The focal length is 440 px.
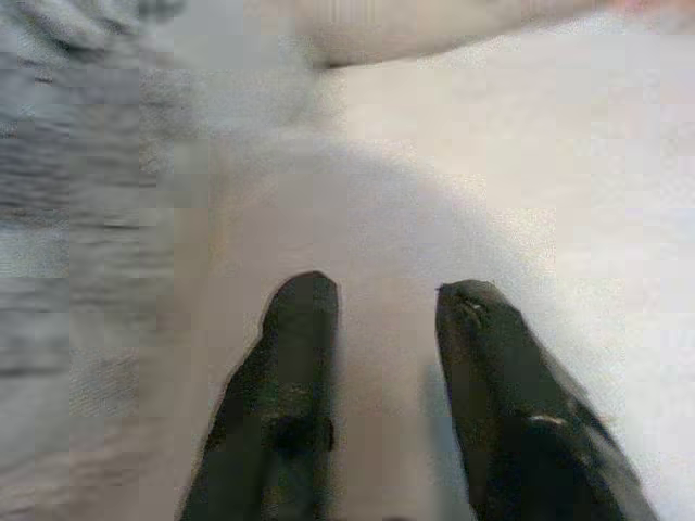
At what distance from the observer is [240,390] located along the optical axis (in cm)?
6.5

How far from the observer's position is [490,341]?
2.85 inches

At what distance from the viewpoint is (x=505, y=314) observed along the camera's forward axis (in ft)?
0.255

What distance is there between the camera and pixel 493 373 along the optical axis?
0.067m

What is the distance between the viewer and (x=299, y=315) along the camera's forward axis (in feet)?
0.252

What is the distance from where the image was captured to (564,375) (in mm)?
68

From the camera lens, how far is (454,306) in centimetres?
8.6
